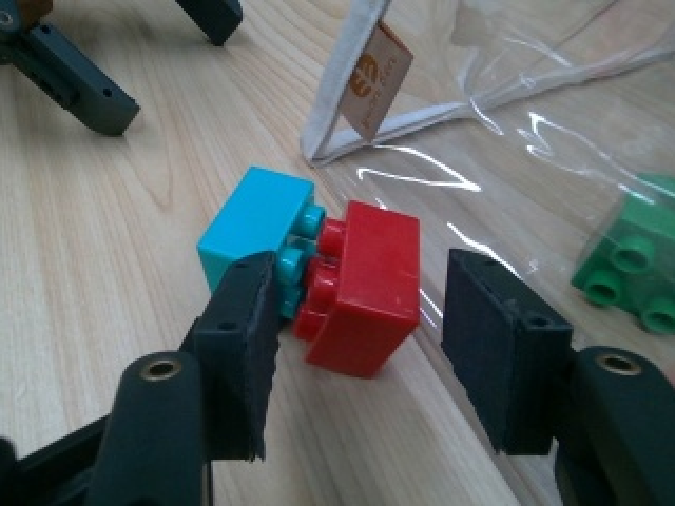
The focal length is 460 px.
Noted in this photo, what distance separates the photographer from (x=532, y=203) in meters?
0.165

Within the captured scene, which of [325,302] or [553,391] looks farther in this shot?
[325,302]

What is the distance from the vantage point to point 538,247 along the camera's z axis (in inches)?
6.01

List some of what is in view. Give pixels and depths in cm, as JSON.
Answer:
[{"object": "teal brick", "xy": [252, 235], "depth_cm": 9.5}, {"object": "wooden table", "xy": [13, 262], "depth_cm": 14.2}, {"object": "green brick", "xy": [671, 266], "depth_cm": 12.0}]

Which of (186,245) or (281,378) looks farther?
(186,245)

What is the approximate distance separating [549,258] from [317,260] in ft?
0.294

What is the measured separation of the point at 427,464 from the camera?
11.0cm

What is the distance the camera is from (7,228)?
0.151 metres

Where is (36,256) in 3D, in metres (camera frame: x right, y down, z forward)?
(-0.097, 0.001, 0.144)

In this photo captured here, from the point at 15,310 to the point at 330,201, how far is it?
0.104 meters

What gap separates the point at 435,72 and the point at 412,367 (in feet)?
0.494

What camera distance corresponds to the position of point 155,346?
0.126m

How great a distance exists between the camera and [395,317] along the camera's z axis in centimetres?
9.6

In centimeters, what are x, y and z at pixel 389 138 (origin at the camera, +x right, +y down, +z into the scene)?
(2.0, -4.5, 18.1)

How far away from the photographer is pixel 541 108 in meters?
0.201

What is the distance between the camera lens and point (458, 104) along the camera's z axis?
197 millimetres

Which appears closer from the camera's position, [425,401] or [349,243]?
[349,243]

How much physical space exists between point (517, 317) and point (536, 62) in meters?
0.197
